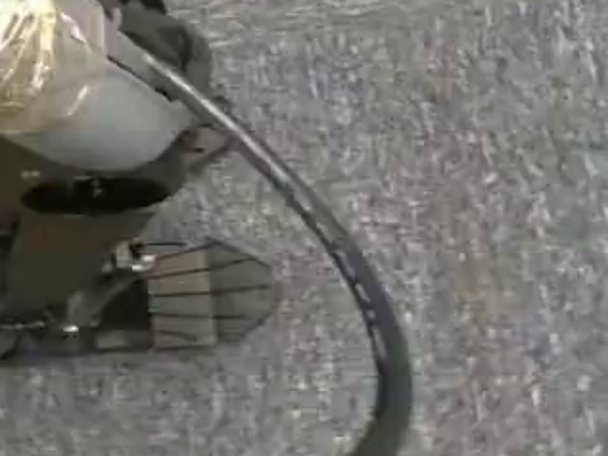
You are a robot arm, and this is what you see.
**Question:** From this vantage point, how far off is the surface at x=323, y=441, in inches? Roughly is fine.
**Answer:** Somewhere near 13 inches.

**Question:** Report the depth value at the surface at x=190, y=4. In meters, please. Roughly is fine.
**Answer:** 0.40 meters or so.

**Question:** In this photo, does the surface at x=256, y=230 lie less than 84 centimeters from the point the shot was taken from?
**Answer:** yes

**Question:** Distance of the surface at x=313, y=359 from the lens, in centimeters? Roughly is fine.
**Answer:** Its depth is about 35 centimeters.

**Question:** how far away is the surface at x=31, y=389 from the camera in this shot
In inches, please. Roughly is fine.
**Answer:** 13 inches or so.

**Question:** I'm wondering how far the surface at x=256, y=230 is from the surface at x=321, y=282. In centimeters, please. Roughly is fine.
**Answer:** Best guess: 4 centimeters.

